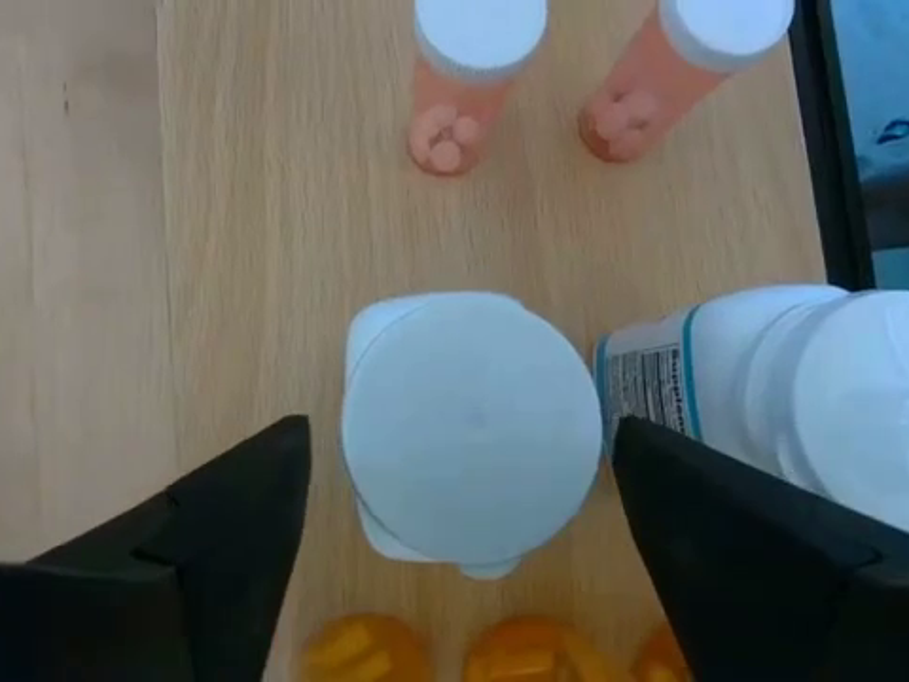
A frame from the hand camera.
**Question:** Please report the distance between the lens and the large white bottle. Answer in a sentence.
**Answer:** The depth is 3.4in.

